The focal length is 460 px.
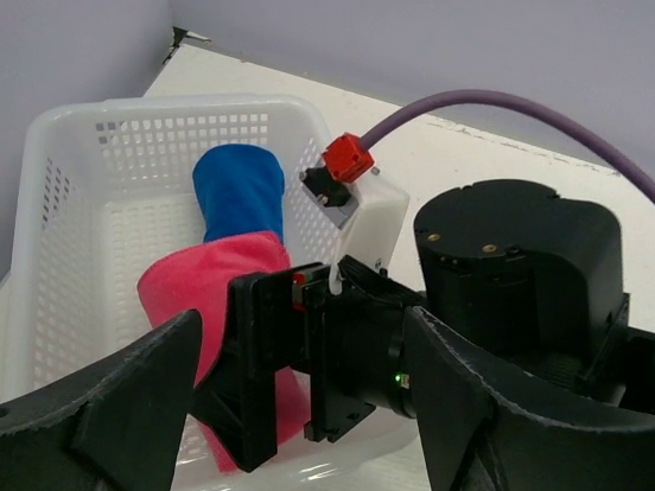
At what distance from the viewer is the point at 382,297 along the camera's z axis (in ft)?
0.770

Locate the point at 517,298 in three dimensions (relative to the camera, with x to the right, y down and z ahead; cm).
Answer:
(6.6, 1.8, 15.9)

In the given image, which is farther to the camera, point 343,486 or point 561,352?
point 343,486

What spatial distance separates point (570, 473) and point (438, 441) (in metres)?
0.062

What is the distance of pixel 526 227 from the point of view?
15.8 centimetres

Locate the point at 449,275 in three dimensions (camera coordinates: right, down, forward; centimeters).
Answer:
(4.3, 1.1, 16.4)

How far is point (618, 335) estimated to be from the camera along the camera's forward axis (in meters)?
0.181

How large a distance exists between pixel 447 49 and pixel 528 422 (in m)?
0.603

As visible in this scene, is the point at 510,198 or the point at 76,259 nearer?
the point at 510,198

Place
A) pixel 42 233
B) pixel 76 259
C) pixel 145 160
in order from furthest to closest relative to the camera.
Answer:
pixel 145 160
pixel 76 259
pixel 42 233

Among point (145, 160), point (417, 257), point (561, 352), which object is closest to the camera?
point (561, 352)

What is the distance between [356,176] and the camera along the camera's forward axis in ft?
0.760

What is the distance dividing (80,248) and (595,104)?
636 millimetres

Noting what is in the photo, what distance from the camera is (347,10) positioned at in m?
0.573

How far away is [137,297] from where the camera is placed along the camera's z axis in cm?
43.1

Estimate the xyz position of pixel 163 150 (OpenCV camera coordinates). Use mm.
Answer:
(-165, -96, 461)

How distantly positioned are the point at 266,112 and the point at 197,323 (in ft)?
1.152

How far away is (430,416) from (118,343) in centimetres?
35.7

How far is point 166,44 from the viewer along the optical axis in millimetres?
655

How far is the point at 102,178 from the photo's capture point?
459mm

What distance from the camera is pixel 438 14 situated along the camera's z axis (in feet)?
1.815

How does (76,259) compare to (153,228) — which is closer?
(76,259)

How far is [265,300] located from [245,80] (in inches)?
18.93
